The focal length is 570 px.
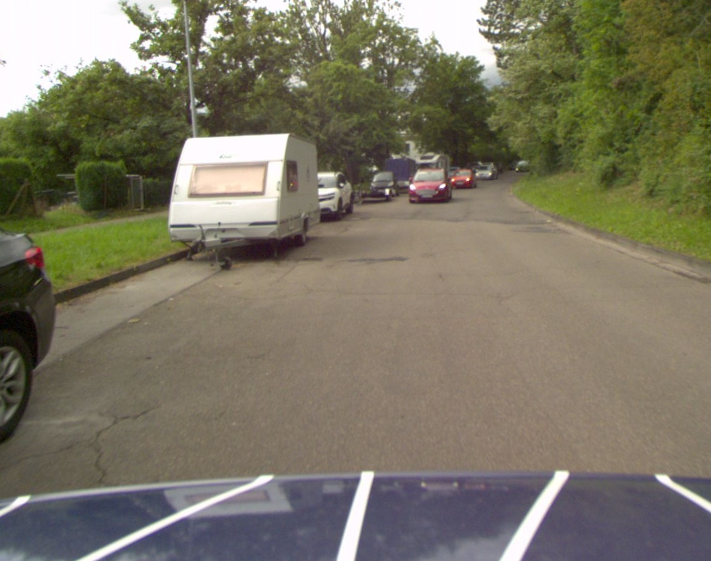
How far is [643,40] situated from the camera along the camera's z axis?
14193 millimetres

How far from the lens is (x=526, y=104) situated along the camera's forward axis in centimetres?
3497

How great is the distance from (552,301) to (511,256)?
4.02m

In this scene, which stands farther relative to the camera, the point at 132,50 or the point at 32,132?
the point at 32,132

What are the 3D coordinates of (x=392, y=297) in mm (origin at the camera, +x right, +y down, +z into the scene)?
(542, 212, 8266)

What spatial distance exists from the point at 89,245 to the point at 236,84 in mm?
6619

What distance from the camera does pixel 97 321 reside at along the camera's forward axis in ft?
23.9

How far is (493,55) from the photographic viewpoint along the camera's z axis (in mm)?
32172

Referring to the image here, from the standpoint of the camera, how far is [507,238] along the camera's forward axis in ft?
47.0

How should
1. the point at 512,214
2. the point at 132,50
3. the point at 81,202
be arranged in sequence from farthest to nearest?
the point at 81,202
the point at 512,214
the point at 132,50

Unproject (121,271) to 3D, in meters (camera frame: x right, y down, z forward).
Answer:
(-3.87, -0.17, 9.74)

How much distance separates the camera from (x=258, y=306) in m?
7.82

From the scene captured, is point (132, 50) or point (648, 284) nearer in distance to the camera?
point (648, 284)

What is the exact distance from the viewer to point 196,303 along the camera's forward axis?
813cm

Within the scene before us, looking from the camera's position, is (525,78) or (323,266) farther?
(525,78)

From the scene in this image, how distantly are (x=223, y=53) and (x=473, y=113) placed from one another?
163ft

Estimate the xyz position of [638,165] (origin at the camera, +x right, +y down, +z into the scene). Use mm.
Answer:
(8439, -3408, 16535)

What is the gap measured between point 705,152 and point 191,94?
13111mm

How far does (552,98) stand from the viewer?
3123cm

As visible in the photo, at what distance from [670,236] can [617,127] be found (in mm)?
7655

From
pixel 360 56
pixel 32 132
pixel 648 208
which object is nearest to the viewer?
pixel 648 208

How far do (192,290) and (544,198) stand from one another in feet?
59.8

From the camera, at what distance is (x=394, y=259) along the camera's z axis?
1186 cm
